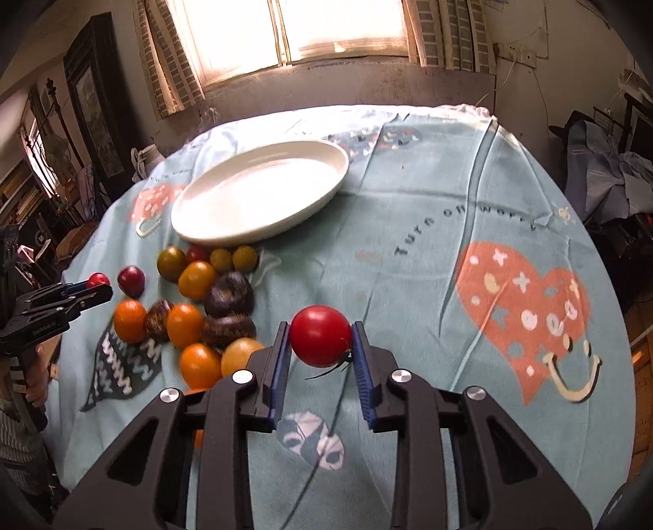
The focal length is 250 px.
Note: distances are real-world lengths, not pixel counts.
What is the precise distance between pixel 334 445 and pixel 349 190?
27.0cm

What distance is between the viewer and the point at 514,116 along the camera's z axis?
70.6cm

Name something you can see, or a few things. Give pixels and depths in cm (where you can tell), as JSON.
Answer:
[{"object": "plate", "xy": [261, 192], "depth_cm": 33.7}, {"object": "stem", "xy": [347, 356]}]

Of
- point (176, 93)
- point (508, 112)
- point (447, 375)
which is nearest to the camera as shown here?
point (447, 375)

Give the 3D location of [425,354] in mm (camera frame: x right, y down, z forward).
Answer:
(68, 60, 152)

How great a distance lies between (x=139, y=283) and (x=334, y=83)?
107.6cm

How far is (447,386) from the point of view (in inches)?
5.24

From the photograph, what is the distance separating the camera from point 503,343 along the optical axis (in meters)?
0.138

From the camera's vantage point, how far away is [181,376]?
175mm

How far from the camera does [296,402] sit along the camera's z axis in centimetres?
15.2

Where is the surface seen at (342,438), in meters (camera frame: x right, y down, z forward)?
(0.012, 0.108, 0.130)

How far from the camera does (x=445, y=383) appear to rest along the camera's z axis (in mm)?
134

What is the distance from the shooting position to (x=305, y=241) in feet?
0.836

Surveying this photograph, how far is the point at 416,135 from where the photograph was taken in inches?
13.99

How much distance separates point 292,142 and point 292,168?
0.062m

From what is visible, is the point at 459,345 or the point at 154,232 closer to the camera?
the point at 459,345

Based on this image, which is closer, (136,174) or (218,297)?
(218,297)

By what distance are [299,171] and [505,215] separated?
11.17 inches
